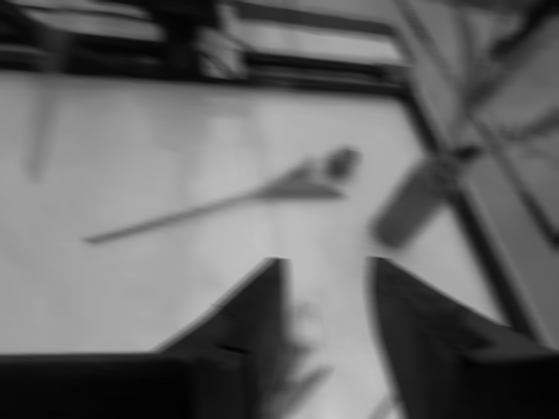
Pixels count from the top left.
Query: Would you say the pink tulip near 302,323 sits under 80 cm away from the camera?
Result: Yep.
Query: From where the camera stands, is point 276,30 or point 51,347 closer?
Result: Point 51,347.
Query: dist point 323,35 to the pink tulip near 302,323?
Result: 55.7 cm.
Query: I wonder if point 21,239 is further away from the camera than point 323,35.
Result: Nope.
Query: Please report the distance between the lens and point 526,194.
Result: 191.2 cm.
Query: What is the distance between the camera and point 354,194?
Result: 49.5 cm.
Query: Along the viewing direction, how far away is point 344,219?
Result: 46.9 cm.
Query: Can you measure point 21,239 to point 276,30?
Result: 52.0 cm.
